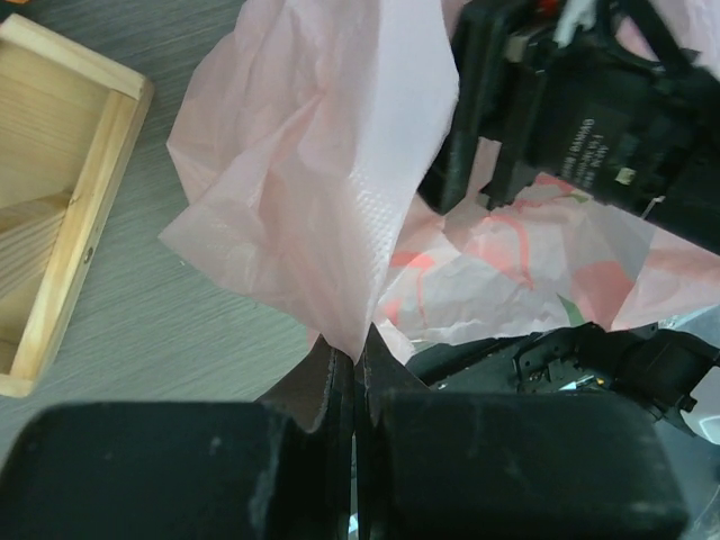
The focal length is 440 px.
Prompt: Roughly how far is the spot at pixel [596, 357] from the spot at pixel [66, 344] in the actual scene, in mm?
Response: A straight line from the spot at pixel [596, 357] to the spot at pixel [66, 344] would be 511 millimetres long.

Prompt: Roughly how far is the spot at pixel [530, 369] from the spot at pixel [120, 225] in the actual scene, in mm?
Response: A straight line from the spot at pixel [530, 369] to the spot at pixel [120, 225] would be 438 millimetres long.

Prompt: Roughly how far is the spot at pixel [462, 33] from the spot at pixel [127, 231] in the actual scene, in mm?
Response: A straight line from the spot at pixel [462, 33] to the spot at pixel [127, 231] would be 291 millimetres long.

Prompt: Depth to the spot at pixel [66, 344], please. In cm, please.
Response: The range from the camera to the spot at pixel [66, 344] is 35.2 centimetres.

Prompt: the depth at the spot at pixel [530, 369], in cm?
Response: In this image, the depth of the spot at pixel [530, 369] is roughly 50.1 centimetres.

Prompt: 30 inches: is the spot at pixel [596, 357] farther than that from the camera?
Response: no

